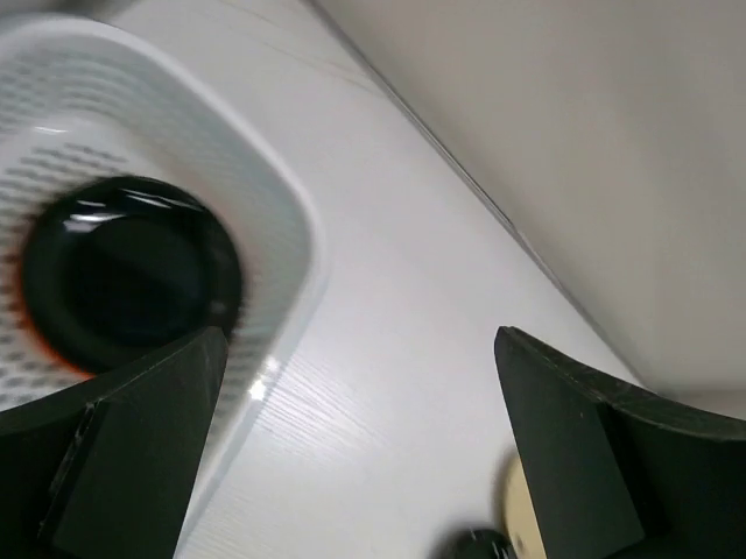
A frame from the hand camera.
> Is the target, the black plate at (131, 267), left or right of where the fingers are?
left
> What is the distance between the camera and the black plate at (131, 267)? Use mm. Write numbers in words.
three hundred seventeen millimetres
